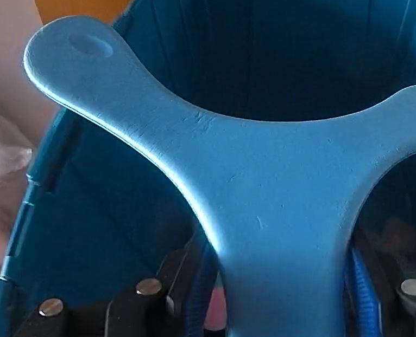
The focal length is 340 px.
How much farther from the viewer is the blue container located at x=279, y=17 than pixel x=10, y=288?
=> Around 30.3 centimetres.
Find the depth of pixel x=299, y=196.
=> Around 10.9 centimetres.
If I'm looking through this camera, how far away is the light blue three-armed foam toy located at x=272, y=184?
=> Around 11.3 centimetres.
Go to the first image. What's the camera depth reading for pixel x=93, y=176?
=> Around 21.4 centimetres.
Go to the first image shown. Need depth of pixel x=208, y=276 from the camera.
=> Around 10.3 centimetres.
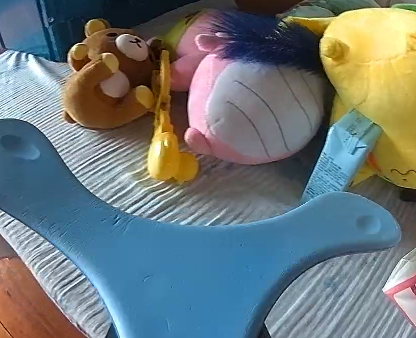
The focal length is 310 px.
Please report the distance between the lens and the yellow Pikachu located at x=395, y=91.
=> Around 23.2 centimetres.
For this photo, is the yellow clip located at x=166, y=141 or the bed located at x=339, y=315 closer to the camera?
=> The bed.
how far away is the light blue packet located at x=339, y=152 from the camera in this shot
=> Around 28.0 centimetres.
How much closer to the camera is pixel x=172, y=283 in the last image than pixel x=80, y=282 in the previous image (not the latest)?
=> 8.0 centimetres.
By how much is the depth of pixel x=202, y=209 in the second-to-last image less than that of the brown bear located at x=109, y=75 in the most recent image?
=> 24.9 centimetres.
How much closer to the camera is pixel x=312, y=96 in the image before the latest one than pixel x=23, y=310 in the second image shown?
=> 36.6 centimetres.
